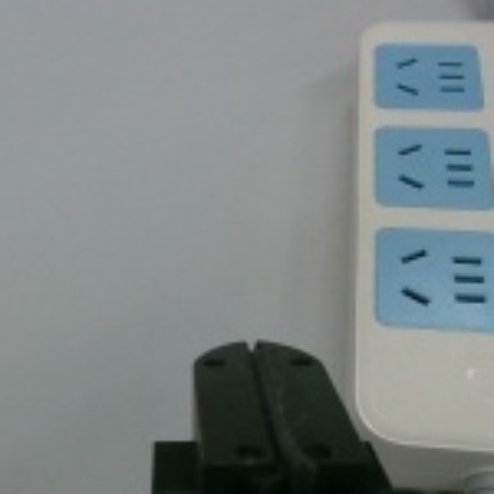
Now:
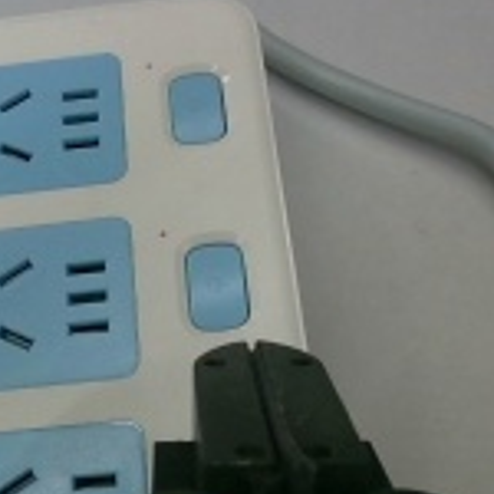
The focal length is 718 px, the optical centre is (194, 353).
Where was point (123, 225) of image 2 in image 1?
[482, 133]
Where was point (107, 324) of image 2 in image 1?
[473, 182]
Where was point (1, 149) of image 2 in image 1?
[398, 86]
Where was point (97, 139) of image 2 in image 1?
[462, 88]
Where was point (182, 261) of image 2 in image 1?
out of view
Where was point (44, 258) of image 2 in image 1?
[430, 144]
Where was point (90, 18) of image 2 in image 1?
[456, 25]
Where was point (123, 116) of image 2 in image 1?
[480, 78]
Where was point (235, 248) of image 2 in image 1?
out of view
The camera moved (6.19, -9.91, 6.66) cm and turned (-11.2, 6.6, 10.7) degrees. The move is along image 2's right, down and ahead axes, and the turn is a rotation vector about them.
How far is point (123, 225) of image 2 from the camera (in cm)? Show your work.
Same point in image 1: (482, 133)
Lens distortion: small
With the camera's turn undone = (482, 133) rotated by (11.2, -6.6, -10.7) degrees = (350, -67)
Disparity in y = -67 − 225 = -292 px
Pixels from centre = -67 − 353 = -420 px
Depth = (focal length × move down − pixels from centre × move ahead) ÷ disparity = (718 × (-9.91) − (-420) × 6.66) ÷ (-292) = (-7115.38 − (-2797.2)) ÷ (-292) = -4318.18 ÷ (-292) = 14.8 cm
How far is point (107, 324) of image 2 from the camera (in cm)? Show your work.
Same point in image 1: (473, 182)
Lens distortion: small
With the camera's turn undone = (473, 182) rotated by (11.2, -6.6, -10.7) degrees = (348, -10)
Disparity in y = -10 − 324 = -334 px
Pixels from centre = -10 − 353 = -363 px
Depth = (focal length × move down − pixels from centre × move ahead) ÷ disparity = (718 × (-9.91) − (-363) × 6.66) ÷ (-334) = (-7115.38 − (-2417.58)) ÷ (-334) = -4697.8 ÷ (-334) = 14.1 cm
